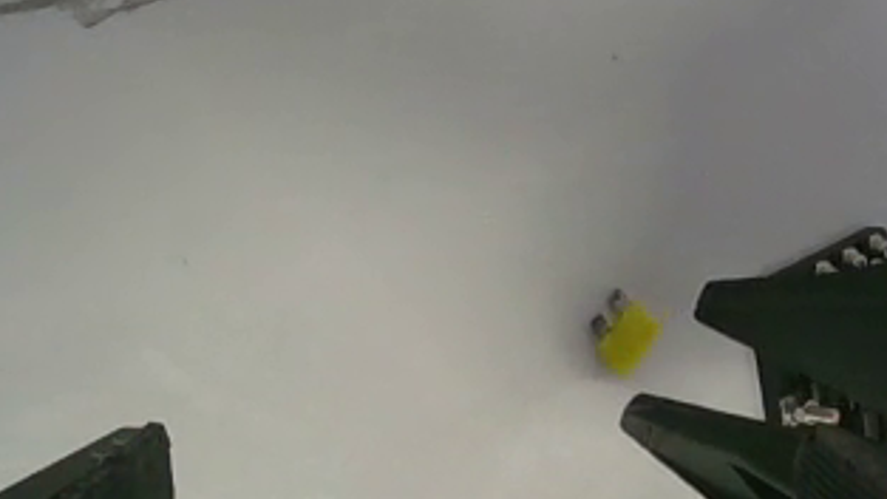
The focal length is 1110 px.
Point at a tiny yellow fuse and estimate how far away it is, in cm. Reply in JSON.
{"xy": [624, 330], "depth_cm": 29.7}
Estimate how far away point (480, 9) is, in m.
0.267
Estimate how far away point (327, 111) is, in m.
0.244
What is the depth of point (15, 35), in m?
0.203
